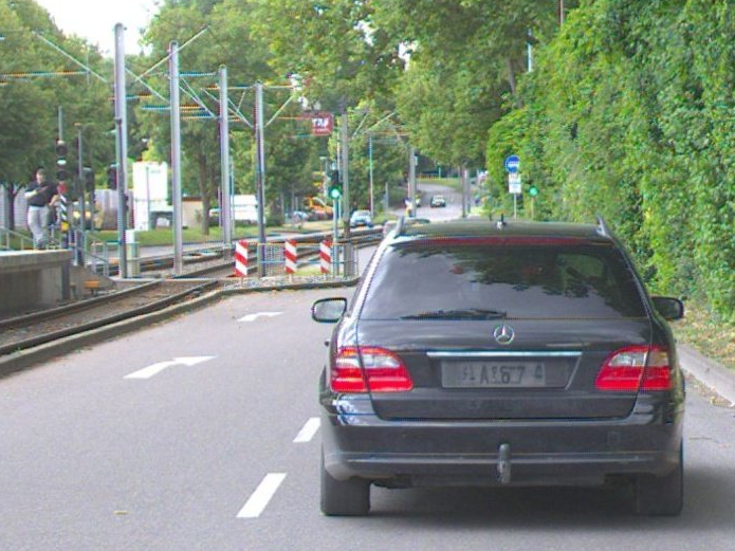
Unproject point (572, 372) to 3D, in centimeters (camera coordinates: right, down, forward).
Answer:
(93, 44, 1649)

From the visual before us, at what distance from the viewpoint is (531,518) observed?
18.0m

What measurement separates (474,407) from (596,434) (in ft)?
1.91

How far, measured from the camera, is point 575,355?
54.1ft

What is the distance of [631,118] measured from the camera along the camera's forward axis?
5585cm

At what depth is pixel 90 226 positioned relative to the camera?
78428 millimetres

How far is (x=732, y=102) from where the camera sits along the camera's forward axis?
134 feet

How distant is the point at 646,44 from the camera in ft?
166

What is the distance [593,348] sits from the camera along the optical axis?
653 inches

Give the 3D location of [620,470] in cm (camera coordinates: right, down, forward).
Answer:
(116, 89, 1654)

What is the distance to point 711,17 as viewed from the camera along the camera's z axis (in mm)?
40781

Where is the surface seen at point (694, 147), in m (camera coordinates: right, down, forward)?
(4.52, -1.77, 50.08)

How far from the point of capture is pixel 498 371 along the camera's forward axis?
1645cm
